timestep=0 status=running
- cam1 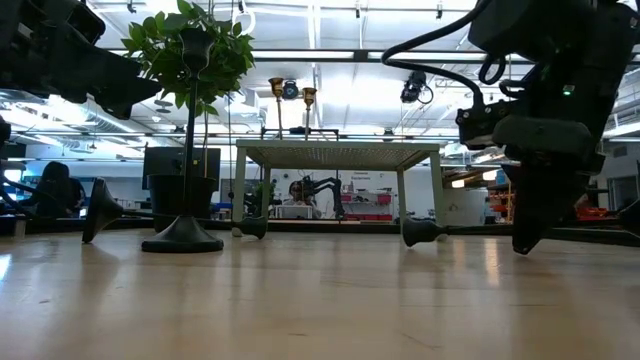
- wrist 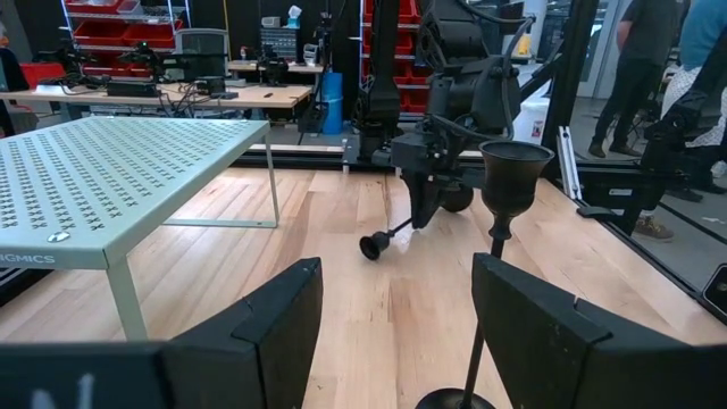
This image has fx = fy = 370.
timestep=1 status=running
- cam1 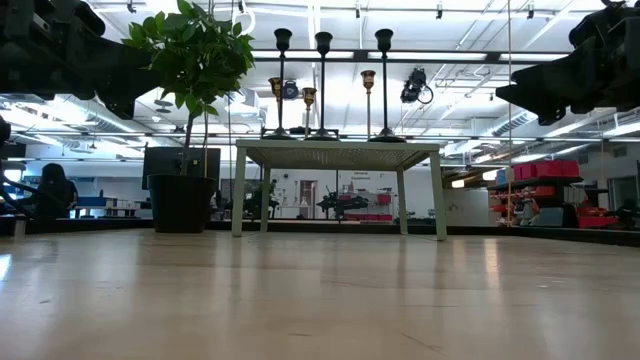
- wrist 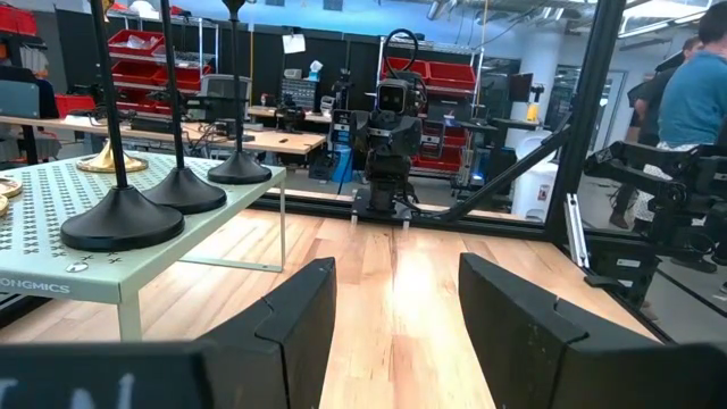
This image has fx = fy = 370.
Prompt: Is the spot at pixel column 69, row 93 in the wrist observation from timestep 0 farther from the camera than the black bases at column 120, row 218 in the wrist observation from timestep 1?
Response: Yes.

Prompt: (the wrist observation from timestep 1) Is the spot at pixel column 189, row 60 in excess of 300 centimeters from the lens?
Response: Yes.

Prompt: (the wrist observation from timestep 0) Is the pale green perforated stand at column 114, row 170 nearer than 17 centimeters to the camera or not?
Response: No.

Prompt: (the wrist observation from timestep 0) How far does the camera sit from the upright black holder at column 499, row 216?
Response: 17.1 centimeters.

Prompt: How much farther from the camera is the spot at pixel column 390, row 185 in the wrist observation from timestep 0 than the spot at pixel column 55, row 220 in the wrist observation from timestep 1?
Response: 43.3 centimeters.

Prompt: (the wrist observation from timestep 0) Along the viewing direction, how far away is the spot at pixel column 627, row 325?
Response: 6.4 centimeters.

